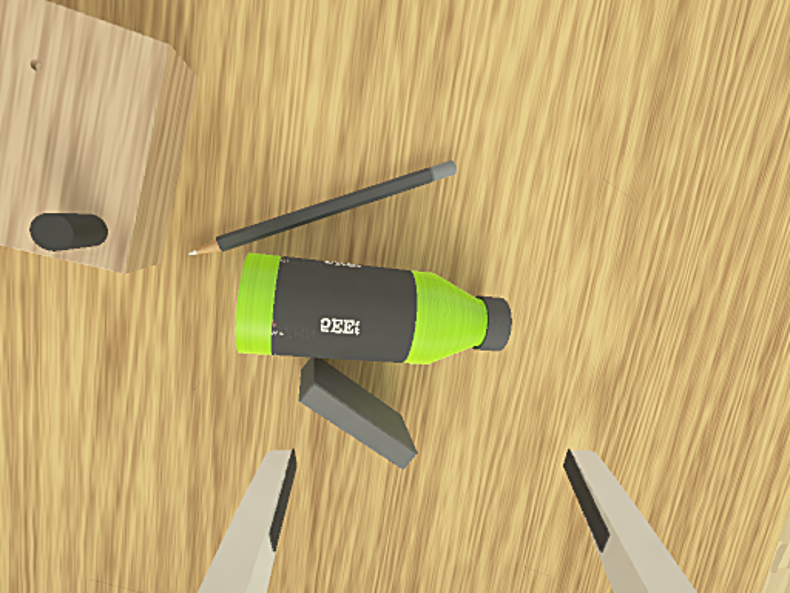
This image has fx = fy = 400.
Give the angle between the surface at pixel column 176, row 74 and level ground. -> 90 degrees.
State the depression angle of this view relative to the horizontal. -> 74 degrees.
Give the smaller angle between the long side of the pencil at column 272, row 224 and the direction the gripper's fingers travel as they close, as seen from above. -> 18 degrees.
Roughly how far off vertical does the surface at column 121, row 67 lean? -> 90 degrees.
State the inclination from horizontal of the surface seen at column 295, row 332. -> 16 degrees.
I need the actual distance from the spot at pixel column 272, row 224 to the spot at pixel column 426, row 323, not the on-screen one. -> 4 inches.
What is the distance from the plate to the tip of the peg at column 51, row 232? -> 1 inch.
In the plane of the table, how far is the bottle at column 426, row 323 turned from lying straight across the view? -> 8 degrees.
